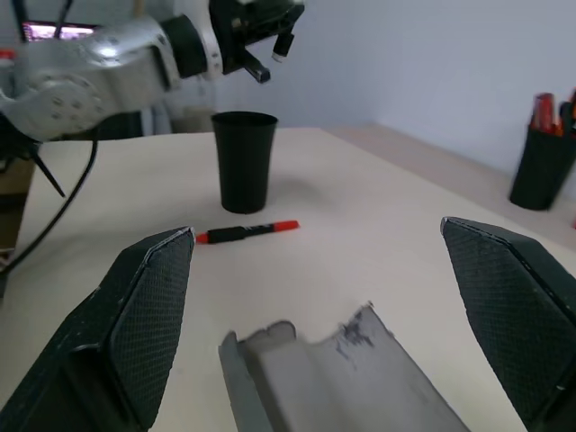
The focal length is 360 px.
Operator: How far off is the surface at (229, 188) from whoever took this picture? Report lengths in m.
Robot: 0.446
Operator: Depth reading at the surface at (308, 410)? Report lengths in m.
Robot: 0.229
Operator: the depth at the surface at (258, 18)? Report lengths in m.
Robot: 0.310
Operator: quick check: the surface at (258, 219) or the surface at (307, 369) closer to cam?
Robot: surface at (307, 369)
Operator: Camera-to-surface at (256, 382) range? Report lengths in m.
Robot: 0.243
